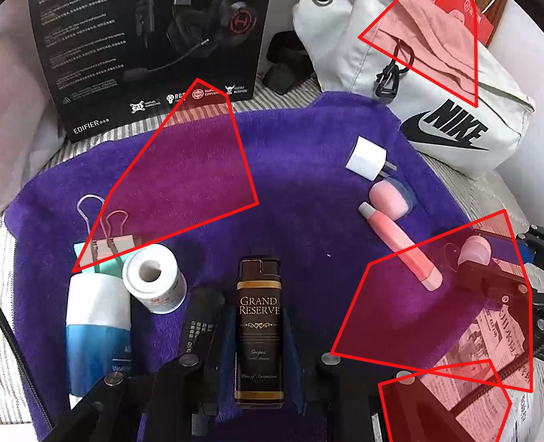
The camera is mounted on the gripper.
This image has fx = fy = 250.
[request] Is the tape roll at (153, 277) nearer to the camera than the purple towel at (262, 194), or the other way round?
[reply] tape roll
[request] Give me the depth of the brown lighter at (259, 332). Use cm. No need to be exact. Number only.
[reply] 11
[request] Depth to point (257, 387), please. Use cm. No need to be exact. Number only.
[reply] 9
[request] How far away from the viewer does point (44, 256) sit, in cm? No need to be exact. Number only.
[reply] 11
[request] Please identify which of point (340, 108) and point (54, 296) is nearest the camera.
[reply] point (54, 296)
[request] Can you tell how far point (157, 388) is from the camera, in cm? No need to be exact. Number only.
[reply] 6
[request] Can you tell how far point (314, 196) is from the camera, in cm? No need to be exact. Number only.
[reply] 19
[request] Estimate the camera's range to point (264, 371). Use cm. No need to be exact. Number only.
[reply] 10
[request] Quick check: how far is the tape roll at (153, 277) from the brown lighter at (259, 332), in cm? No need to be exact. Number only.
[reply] 6
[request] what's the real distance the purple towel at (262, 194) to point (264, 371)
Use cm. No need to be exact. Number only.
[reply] 12
